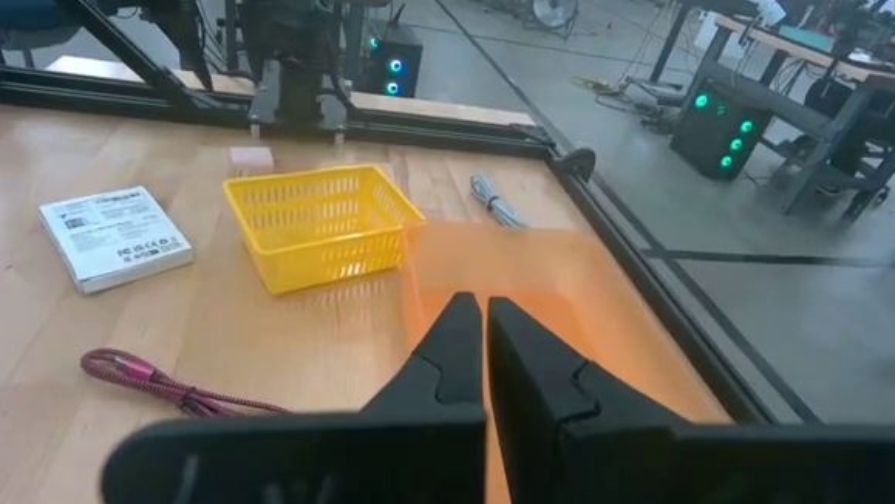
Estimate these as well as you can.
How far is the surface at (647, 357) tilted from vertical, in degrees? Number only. 13
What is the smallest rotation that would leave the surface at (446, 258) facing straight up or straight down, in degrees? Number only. 79
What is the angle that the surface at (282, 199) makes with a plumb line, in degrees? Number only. 12
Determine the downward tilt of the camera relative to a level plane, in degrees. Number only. 35
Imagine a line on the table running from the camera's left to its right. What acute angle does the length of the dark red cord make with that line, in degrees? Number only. 12
